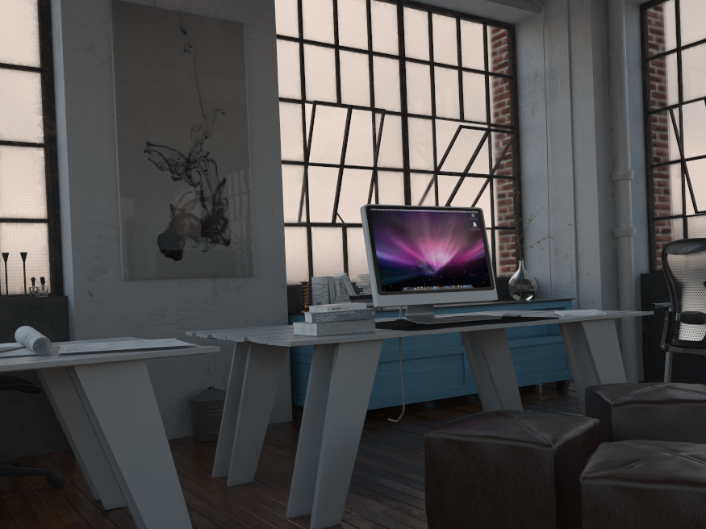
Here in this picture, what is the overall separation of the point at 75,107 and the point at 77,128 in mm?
119

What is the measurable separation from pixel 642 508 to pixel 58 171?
3786 mm

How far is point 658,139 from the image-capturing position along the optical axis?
6020mm

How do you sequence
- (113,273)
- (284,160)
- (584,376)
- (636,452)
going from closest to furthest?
(636,452) → (584,376) → (113,273) → (284,160)

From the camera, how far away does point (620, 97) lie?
18.9 feet

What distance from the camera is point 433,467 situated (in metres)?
2.28

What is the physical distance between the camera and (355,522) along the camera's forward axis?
261 centimetres

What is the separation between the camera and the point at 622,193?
5.75 m

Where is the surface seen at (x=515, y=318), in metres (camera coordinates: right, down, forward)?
(0.77, 0.25, 3.38)

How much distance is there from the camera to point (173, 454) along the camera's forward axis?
390 centimetres

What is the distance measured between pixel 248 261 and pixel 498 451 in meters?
2.79

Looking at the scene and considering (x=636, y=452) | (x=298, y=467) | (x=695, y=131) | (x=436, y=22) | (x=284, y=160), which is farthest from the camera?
(x=436, y=22)

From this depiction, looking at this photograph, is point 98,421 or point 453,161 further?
point 453,161

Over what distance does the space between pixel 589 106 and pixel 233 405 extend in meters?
3.95

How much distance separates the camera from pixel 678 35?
586 centimetres

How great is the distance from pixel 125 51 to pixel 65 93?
442 mm

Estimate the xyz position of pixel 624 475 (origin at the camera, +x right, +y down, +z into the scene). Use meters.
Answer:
(0.66, 0.51, 1.71)

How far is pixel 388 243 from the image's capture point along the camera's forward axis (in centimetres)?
329

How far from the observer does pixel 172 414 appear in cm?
433

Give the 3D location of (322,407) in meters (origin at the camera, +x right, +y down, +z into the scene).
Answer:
(-0.12, 0.56, 2.80)

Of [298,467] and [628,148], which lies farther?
[628,148]

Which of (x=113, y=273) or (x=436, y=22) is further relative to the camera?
(x=436, y=22)

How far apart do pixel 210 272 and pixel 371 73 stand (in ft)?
7.13
